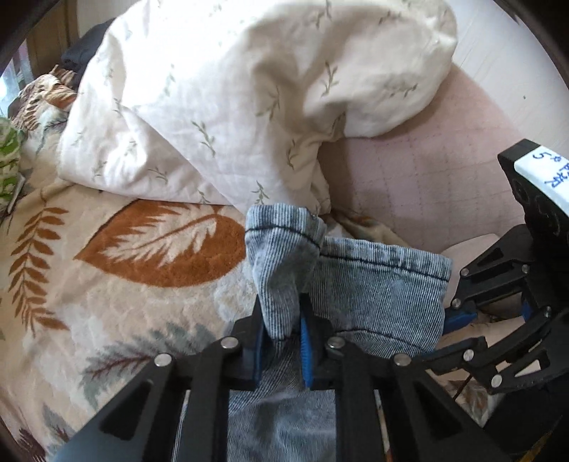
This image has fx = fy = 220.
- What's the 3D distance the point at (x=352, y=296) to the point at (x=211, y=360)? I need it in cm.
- 9.8 cm
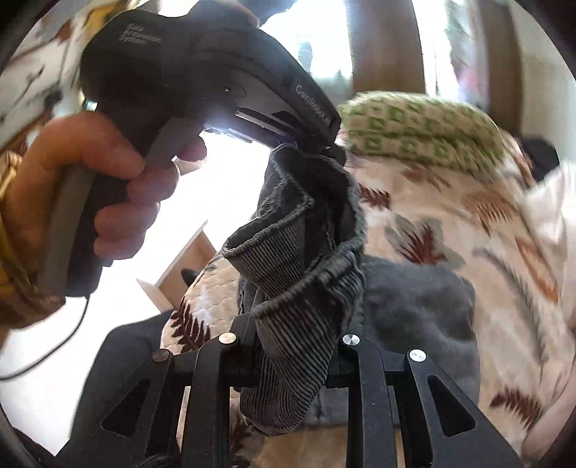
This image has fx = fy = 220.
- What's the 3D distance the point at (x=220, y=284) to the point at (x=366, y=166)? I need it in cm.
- 40.8 cm
